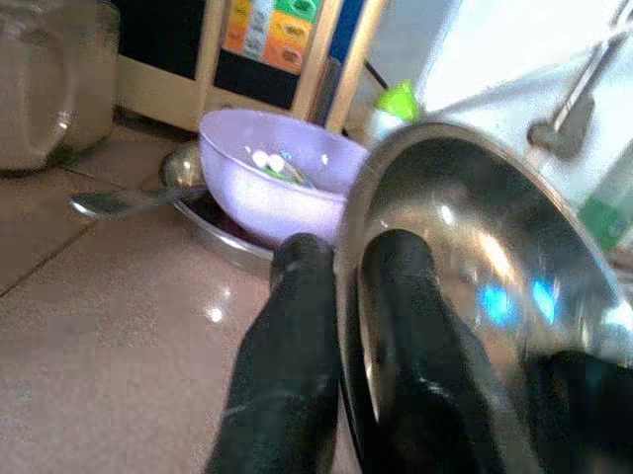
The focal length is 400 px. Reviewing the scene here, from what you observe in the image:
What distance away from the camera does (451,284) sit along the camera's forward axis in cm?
15.8

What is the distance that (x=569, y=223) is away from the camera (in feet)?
0.557

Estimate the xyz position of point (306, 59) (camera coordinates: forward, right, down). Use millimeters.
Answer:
(319, -12, -142)

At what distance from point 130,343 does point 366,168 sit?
138 mm

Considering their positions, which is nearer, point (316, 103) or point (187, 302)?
point (187, 302)

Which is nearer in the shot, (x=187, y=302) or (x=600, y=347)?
(x=600, y=347)

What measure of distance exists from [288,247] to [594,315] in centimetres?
15.2

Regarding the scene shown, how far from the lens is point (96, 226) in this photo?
9.22 inches

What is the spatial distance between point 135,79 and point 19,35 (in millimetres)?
131

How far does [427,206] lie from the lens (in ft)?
0.517

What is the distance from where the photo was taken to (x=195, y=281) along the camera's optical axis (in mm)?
223

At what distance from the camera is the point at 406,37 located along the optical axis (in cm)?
45.9

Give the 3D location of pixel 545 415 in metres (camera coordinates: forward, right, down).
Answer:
(0.148, 0.084, 0.067)

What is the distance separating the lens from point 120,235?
0.767ft

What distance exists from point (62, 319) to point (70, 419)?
0.050m

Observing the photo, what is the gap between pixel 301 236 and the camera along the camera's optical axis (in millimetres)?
97

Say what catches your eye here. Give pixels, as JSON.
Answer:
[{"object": "metal spoon", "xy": [130, 201]}]
